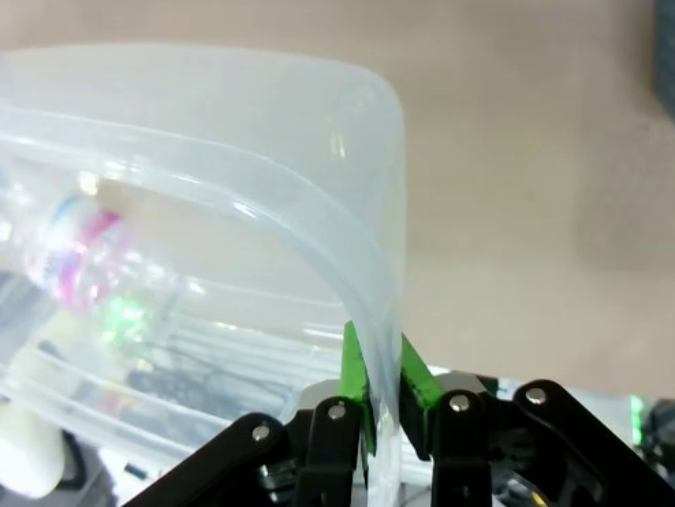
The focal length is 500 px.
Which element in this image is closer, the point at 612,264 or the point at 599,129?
the point at 599,129

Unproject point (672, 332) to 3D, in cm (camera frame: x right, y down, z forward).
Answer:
(32.8, 8.0, 40.8)

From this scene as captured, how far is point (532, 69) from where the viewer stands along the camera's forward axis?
326 mm

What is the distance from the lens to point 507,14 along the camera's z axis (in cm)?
31.0

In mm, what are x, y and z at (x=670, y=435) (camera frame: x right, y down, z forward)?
(1241, 698, 1493)

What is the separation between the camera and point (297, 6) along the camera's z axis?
1.144ft

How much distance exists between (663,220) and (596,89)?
0.13 m

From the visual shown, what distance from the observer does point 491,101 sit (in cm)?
35.0

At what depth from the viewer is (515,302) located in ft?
1.45

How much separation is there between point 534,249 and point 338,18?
25.0 cm

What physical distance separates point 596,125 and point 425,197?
0.15m

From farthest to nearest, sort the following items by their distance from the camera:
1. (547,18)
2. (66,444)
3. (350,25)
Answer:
(66,444), (350,25), (547,18)

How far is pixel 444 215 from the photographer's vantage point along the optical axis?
413 mm

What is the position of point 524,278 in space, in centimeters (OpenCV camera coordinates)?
(16.6, 2.3, 42.3)

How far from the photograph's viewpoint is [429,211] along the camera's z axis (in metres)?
0.41

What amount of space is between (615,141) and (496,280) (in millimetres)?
164

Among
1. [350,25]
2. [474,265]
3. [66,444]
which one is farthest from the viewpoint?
[66,444]

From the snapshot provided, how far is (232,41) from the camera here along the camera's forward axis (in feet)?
1.24

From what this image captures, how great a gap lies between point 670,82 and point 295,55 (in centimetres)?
28.3

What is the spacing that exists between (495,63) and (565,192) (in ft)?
0.39

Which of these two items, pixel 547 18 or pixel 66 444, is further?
pixel 66 444

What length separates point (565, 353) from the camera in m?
0.46

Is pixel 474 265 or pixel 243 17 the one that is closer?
pixel 243 17
